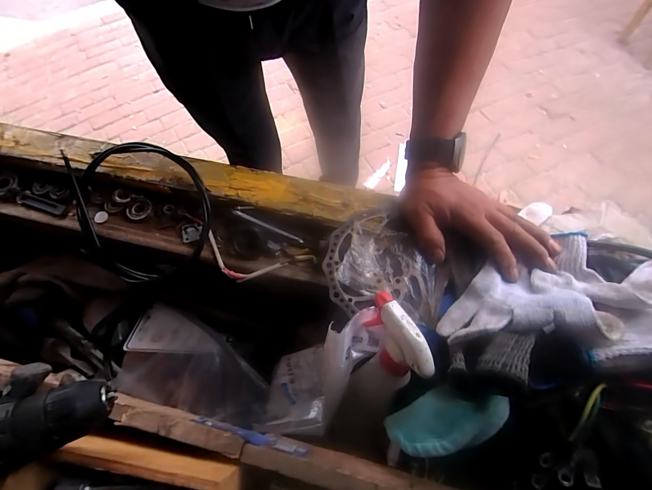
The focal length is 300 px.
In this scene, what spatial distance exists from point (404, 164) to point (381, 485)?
115.3 cm

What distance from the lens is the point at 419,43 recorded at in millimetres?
336

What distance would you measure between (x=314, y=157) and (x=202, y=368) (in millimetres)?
923

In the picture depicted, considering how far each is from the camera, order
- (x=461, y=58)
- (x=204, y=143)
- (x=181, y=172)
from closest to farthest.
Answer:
(x=461, y=58)
(x=181, y=172)
(x=204, y=143)

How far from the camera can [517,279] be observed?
1.034 ft

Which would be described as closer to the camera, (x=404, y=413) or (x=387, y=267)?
(x=404, y=413)

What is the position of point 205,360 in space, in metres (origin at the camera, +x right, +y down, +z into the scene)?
(-0.182, 0.175, 0.451)

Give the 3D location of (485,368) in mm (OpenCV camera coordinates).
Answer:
(126, 98, 236)

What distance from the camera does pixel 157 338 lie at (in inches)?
19.44

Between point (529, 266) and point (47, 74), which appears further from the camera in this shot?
point (47, 74)

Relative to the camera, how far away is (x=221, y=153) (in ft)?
4.194

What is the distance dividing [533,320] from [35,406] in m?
0.389

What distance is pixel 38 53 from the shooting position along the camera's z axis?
1.485 m

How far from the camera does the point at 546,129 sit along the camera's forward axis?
1259 millimetres

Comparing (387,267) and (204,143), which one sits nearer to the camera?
(387,267)

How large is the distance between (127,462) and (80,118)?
1.721 metres

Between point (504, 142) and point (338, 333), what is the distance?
1.301m

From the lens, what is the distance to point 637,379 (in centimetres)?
23.1

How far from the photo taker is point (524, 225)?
0.328 metres

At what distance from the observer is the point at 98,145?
1.440 feet

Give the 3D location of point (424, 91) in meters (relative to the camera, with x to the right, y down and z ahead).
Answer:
(0.115, -0.178, 0.347)

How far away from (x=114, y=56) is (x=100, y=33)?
242mm

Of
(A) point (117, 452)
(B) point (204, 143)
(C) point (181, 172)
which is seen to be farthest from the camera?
(B) point (204, 143)
